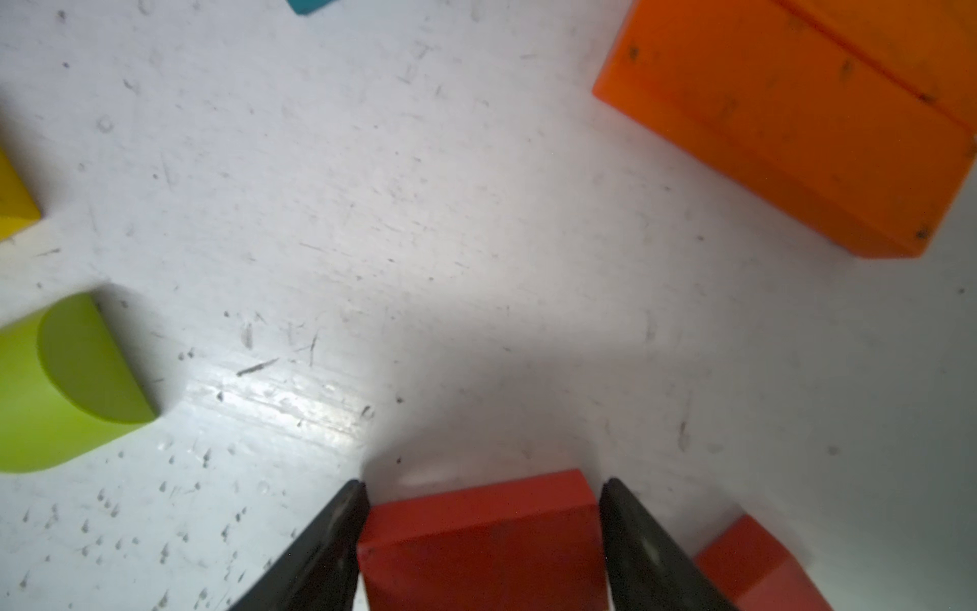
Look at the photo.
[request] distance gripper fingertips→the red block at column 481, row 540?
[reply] 0.5 inches
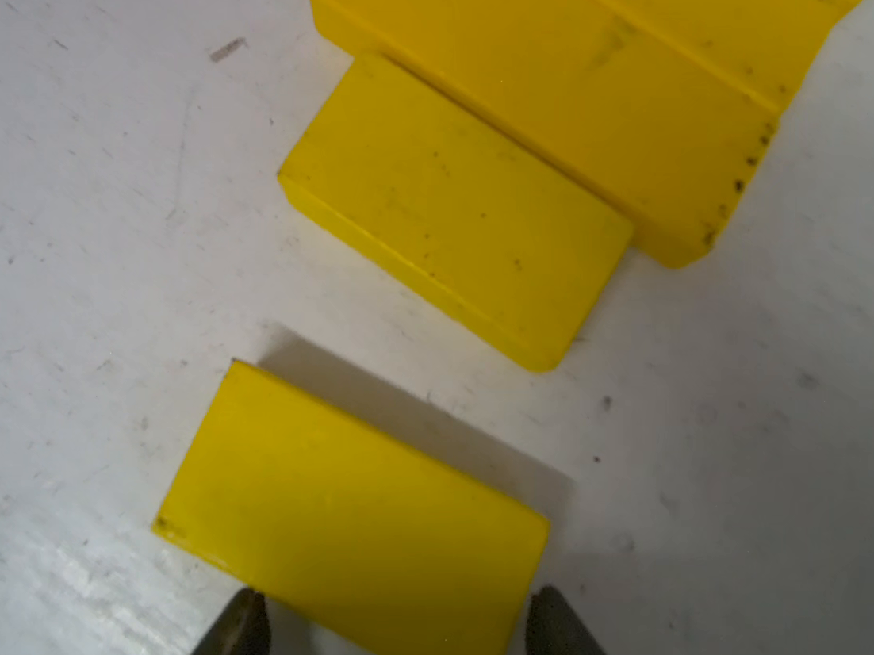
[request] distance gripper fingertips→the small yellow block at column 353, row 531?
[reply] 0.7 inches
